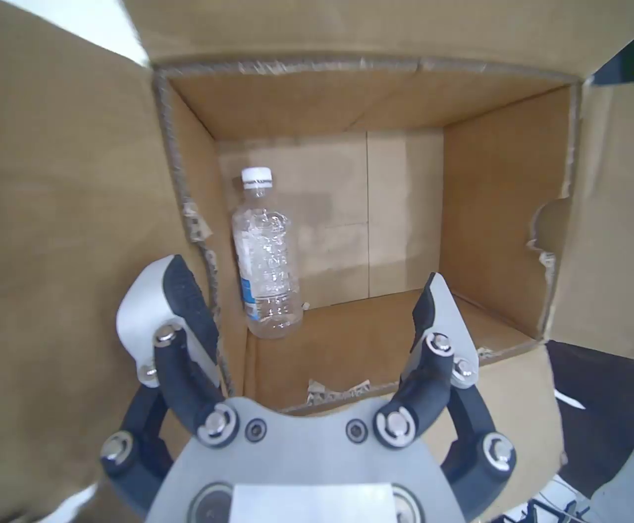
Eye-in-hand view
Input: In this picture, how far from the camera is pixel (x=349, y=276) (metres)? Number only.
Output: 0.33
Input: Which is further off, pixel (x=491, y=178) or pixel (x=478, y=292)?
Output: pixel (x=478, y=292)
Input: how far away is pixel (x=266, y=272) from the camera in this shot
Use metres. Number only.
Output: 0.25
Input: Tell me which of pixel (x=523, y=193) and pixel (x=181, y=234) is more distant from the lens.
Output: pixel (x=523, y=193)
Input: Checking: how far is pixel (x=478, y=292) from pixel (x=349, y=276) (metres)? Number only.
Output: 0.16
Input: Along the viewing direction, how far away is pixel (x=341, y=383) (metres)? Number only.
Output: 0.20
